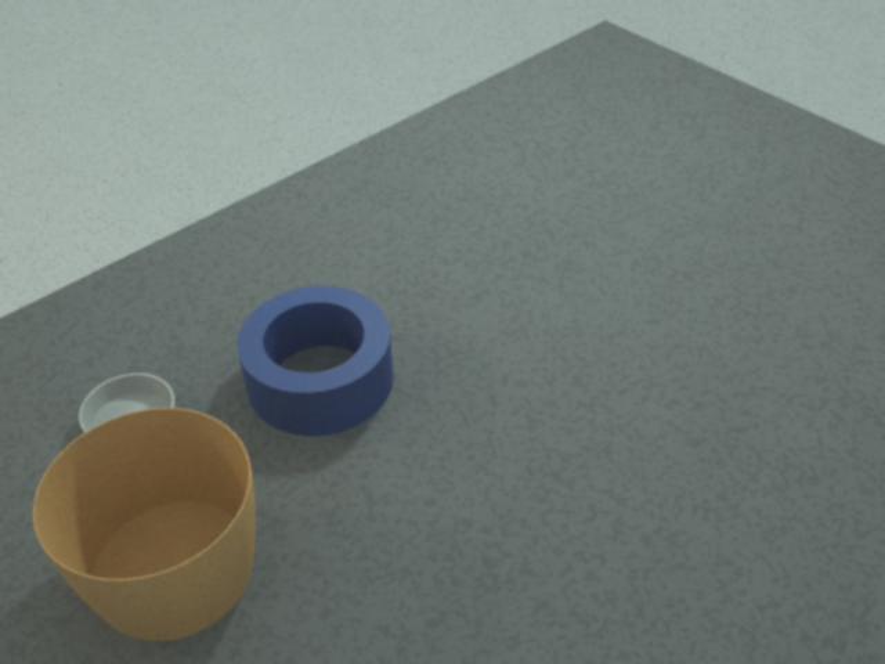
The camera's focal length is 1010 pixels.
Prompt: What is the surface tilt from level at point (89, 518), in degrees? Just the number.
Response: 80

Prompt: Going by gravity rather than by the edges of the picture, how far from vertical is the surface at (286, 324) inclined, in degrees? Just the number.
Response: 0

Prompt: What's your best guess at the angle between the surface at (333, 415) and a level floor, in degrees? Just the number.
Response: 90

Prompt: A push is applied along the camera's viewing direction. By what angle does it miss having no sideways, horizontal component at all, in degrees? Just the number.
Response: 46

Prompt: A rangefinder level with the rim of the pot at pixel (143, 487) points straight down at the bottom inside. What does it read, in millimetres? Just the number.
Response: 84

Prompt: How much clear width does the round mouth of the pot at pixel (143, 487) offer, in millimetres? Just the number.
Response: 126

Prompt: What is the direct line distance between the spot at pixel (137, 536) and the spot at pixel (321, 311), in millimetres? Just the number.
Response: 218

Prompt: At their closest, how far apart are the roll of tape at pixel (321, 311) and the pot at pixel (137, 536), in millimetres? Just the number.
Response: 70

